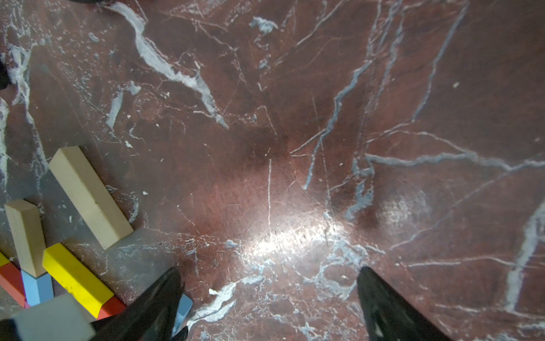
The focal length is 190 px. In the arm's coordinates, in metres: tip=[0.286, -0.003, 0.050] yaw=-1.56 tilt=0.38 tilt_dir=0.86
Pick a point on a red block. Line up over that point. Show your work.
Red block: pixel (114, 307)
Spot straight below the gripper: (286, 231)
Gap right in the image ≈ -0.192 m
Gap up in the image ≈ -0.120 m
Image right, in the arm's axes = (cos(yaw), sin(yaw)) = (cos(-1.56), sin(-1.56)) = (0.011, -1.000)
Image up, in the arm's axes = (-sin(yaw), cos(yaw)) = (1.000, 0.011)
Move = gap right × image right + gap up × image up = -0.192 × (0.011, -1.000) + (-0.120) × (1.000, 0.011) = (-0.122, 0.191) m
Goal = tip + move = (0.286, -0.003) + (-0.122, 0.191) = (0.164, 0.188) m
Length of the move = √((-0.122)² + 0.191²) = 0.227 m
Already lined up (within 0.02 m)? 0.227 ≥ 0.02, so no
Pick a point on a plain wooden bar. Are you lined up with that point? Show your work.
Plain wooden bar: pixel (82, 185)
Spot straight below the gripper: (286, 231)
Gap right in the image ≈ -0.180 m
Gap up in the image ≈ 0.018 m
Image right, in the arm's axes = (cos(yaw), sin(yaw)) = (cos(-1.56), sin(-1.56)) = (0.011, -1.000)
Image up, in the arm's axes = (-sin(yaw), cos(yaw)) = (1.000, 0.011)
Move = gap right × image right + gap up × image up = -0.180 × (0.011, -1.000) + 0.018 × (1.000, 0.011) = (0.016, 0.180) m
Goal = tip + move = (0.286, -0.003) + (0.016, 0.180) = (0.302, 0.177) m
Length of the move = √(0.016² + 0.180²) = 0.181 m
Lined up (within 0.02 m)? 0.181 ≥ 0.02, so no
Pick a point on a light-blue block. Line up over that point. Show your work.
Light-blue block: pixel (186, 303)
Spot straight below the gripper: (286, 231)
Gap right in the image ≈ -0.095 m
Gap up in the image ≈ -0.089 m
Image right, in the arm's axes = (cos(yaw), sin(yaw)) = (cos(-1.56), sin(-1.56)) = (0.011, -1.000)
Image up, in the arm's axes = (-sin(yaw), cos(yaw)) = (1.000, 0.011)
Move = gap right × image right + gap up × image up = -0.095 × (0.011, -1.000) + (-0.089) × (1.000, 0.011) = (-0.090, 0.094) m
Goal = tip + move = (0.286, -0.003) + (-0.090, 0.094) = (0.196, 0.091) m
Length of the move = √((-0.090)² + 0.094²) = 0.130 m
Already lined up (within 0.02 m)? 0.130 ≥ 0.02, so no
